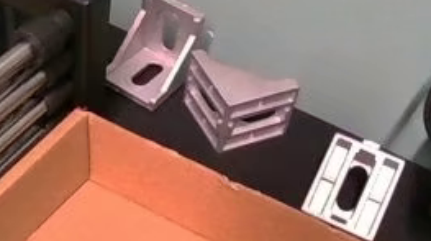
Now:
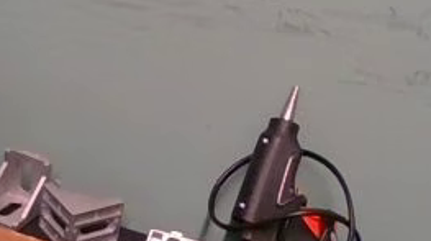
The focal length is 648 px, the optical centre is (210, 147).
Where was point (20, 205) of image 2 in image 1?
[161, 70]
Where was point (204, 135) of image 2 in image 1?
out of view
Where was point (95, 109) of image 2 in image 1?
out of view
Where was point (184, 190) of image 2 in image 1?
[383, 72]
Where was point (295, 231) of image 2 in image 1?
out of view
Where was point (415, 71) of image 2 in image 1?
out of view
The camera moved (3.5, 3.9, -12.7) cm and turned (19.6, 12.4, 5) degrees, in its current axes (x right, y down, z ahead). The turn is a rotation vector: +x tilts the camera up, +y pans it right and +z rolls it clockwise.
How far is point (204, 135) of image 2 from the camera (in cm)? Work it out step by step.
Same point in image 1: out of view, so can't triangulate
Estimated depth ≈ 43.4 cm
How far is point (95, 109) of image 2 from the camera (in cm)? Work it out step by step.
Same point in image 1: out of view, so can't triangulate
Estimated depth ≈ 44.9 cm
